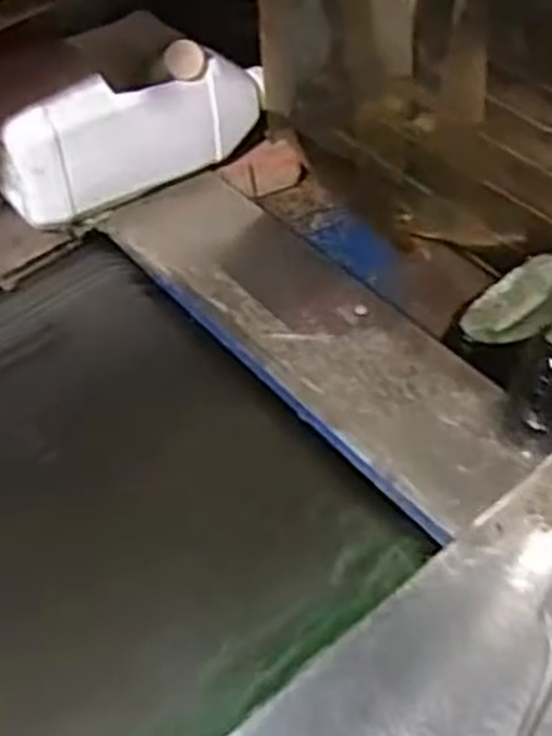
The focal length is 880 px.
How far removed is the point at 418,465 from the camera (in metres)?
0.665

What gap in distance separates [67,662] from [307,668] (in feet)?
0.586

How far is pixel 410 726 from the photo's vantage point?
1.807ft

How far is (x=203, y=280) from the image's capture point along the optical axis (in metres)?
0.819

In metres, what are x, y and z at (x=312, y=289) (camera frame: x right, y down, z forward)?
(0.035, -0.073, 0.817)

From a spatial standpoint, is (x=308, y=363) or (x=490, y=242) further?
(x=490, y=242)

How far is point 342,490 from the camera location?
2.238 ft

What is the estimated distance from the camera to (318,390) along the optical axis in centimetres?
72.0

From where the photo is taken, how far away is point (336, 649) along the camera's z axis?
0.581 meters

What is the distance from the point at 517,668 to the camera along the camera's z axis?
0.560m

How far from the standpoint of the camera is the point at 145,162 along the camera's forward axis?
860 mm

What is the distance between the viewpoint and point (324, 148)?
0.927 metres

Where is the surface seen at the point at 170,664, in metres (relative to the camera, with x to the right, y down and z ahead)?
(-0.072, 0.204, 0.630)

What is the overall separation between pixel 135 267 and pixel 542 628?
1.631 ft

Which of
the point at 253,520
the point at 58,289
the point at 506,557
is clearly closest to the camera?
the point at 506,557

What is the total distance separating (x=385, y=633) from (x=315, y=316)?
0.977 ft

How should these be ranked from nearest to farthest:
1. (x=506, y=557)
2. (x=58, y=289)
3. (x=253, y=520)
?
(x=506, y=557)
(x=253, y=520)
(x=58, y=289)

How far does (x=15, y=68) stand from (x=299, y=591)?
1.947ft

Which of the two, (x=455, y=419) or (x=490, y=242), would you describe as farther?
(x=490, y=242)

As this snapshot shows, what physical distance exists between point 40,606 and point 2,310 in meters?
0.292

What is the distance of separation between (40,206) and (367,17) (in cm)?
35.0

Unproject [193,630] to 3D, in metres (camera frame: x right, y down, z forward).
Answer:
(-0.058, 0.184, 0.640)

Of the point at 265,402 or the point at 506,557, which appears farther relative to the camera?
the point at 265,402
